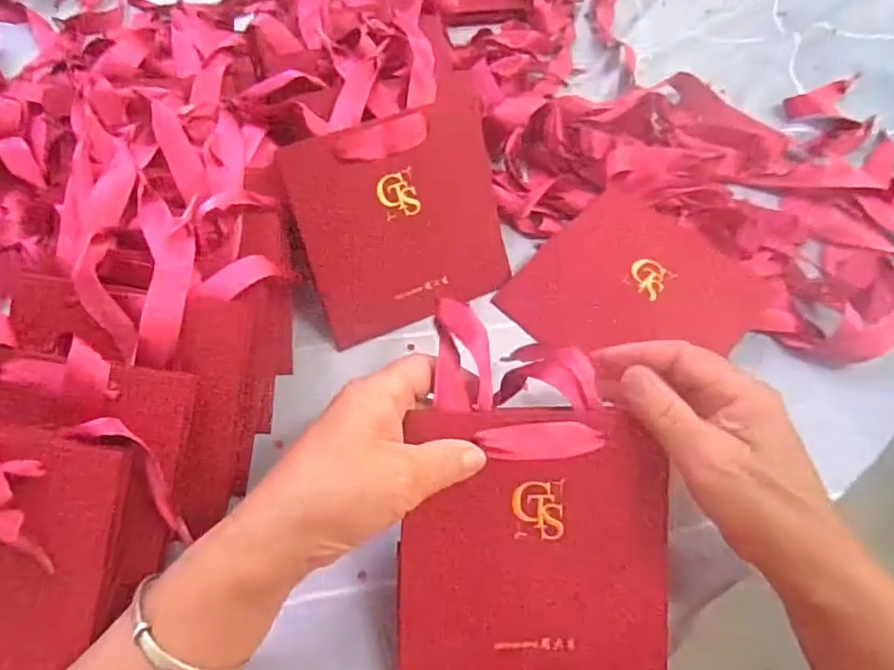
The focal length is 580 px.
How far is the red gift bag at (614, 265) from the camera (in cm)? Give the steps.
Edges: (493, 297), (770, 297)
Physical size ≈ 19.4 cm
Size in pixels = 770 − 493 = 277 px
Distance from the camera = focal length × physical size / size in pixels = 580 × 19.4 / 277 = 40.6 cm
